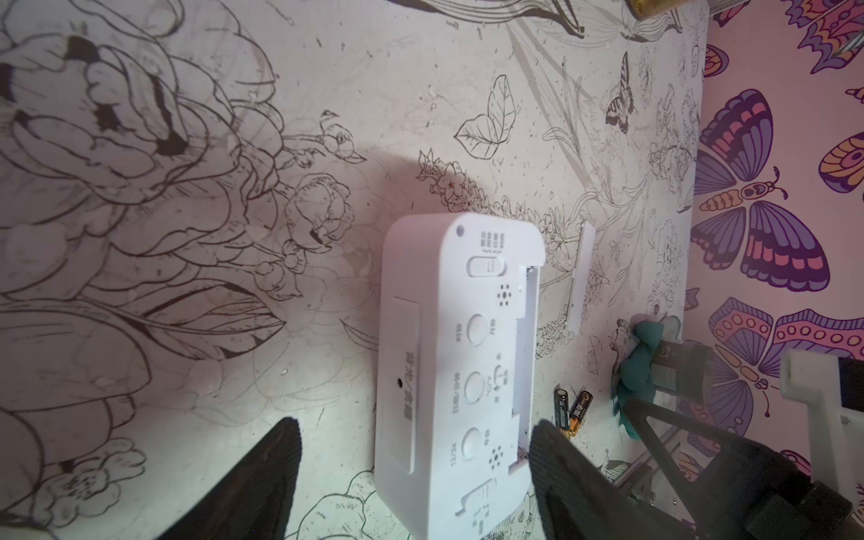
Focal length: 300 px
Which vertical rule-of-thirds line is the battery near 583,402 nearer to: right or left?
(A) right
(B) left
A
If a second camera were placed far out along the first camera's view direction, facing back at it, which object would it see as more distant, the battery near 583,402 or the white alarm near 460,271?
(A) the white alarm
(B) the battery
A
